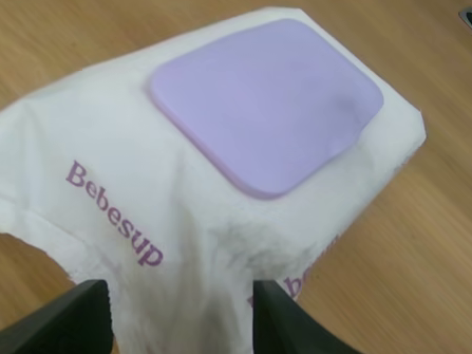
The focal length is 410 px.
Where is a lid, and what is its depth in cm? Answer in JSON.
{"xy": [264, 104], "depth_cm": 16.2}
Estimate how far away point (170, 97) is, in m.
0.144
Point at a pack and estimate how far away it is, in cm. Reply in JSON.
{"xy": [92, 199], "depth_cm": 13.4}
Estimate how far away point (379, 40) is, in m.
0.414
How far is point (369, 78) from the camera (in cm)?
20.5
